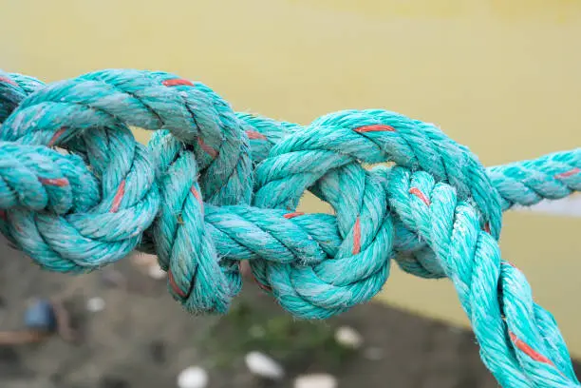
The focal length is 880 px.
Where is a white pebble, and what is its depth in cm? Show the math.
Position in the image: (263, 365)
Edges: (245, 357), (284, 375)
Apparent size = sqrt((284 - 245)^2 + (375 - 357)^2) = 43 px
Actual size: about 5.0 cm
Distance = focal length * actual size / apparent size = 880 * 5.0 / 43 = 102.3 cm
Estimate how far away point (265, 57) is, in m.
1.009
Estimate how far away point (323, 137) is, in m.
0.573
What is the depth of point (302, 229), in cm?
57.6
